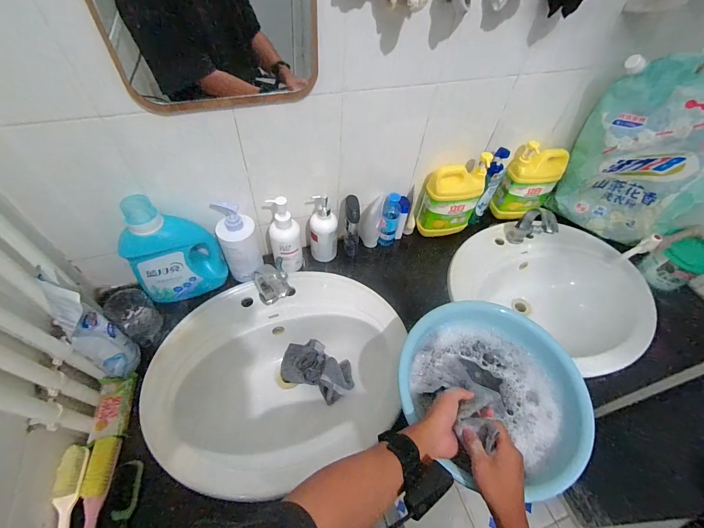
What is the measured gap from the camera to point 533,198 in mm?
940

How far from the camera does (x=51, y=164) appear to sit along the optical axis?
1.939 ft

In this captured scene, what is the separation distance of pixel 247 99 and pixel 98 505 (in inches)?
28.24

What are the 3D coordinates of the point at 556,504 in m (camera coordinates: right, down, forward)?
(0.758, 0.894, 1.218)

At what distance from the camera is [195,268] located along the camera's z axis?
0.734 metres

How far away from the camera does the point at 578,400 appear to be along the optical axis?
1.920 ft

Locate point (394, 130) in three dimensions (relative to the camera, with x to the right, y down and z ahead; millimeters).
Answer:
(93, -294, 720)

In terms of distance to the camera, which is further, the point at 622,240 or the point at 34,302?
the point at 622,240

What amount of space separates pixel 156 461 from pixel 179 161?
0.545m

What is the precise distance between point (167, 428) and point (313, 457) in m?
0.277

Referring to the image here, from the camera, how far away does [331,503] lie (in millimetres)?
399

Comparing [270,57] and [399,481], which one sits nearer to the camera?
[399,481]

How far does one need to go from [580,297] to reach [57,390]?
3.968 feet

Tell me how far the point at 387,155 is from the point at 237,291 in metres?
0.479

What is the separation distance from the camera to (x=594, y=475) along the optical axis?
1.215 m

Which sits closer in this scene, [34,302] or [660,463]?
[34,302]

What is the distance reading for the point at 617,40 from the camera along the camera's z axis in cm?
70.7

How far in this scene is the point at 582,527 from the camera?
3.860 ft

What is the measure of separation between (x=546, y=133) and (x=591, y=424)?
0.711 metres

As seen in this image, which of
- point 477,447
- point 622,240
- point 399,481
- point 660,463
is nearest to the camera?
point 399,481

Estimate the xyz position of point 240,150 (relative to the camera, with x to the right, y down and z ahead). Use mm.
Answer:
(-217, -220, 636)

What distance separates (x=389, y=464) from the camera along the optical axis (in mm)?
451

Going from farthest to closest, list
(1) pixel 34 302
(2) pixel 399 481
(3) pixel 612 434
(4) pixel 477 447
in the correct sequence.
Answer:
(3) pixel 612 434 > (1) pixel 34 302 > (4) pixel 477 447 > (2) pixel 399 481
